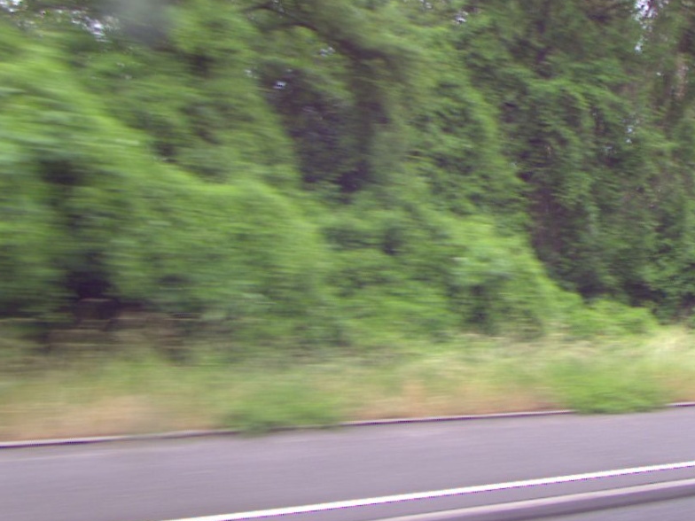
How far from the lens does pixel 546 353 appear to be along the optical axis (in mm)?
11846

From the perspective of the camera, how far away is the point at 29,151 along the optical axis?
28.2 feet

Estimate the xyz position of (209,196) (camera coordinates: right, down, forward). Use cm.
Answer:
(-168, -75, 1091)

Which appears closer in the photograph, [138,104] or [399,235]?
[138,104]

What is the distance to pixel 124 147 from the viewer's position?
10.1 metres

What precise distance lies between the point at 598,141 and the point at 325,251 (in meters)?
11.4

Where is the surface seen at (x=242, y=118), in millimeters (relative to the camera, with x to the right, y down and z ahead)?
(-1759, -2285, 15039)

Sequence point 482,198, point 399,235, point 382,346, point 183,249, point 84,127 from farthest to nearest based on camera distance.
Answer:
point 482,198
point 399,235
point 382,346
point 183,249
point 84,127

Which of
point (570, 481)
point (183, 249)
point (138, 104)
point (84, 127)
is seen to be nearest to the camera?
point (570, 481)

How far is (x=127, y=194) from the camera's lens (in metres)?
9.70

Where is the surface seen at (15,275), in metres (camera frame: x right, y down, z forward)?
(-3.32, 0.15, 8.98)

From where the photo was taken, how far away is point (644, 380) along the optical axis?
37.5 ft

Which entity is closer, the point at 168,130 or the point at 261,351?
the point at 261,351

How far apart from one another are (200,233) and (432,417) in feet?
11.7

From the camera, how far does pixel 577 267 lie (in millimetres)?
21486

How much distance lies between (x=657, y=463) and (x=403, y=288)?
5964 mm

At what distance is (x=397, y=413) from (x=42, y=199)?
4.17m

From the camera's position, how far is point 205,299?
33.7 feet

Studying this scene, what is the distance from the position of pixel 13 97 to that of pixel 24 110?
32cm

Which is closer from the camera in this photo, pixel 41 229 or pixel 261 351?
pixel 41 229

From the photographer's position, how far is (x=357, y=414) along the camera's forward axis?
29.3 feet

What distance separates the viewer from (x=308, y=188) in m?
15.7

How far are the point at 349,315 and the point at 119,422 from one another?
14.6ft
